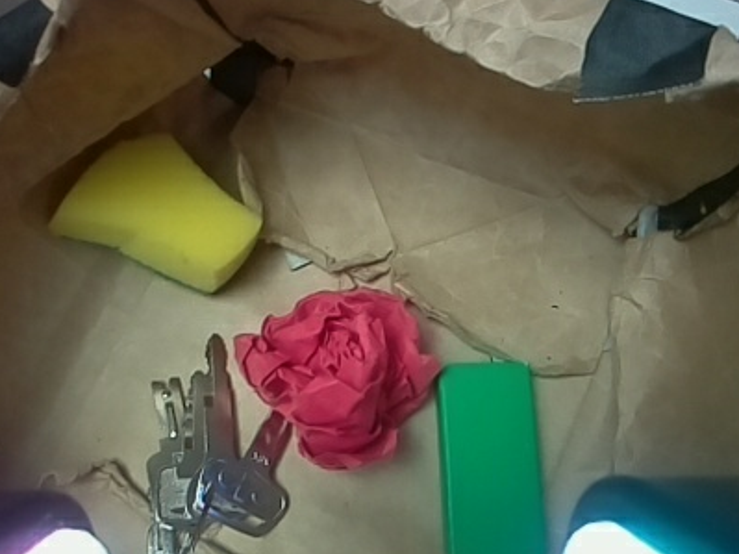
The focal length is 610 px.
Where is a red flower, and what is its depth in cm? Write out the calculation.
Position in the image: (338, 365)
Edges: (301, 298), (390, 456)
Size in the image = sqrt((390 - 301)^2 + (456 - 298)^2) = 181 px
Actual size ≈ 5.5 cm
Depth = focal length * actual size / size in the image = 610 * 5.5 / 181 = 18.5 cm
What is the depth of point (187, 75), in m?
0.17
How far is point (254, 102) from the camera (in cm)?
22.6
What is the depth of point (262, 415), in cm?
20.6
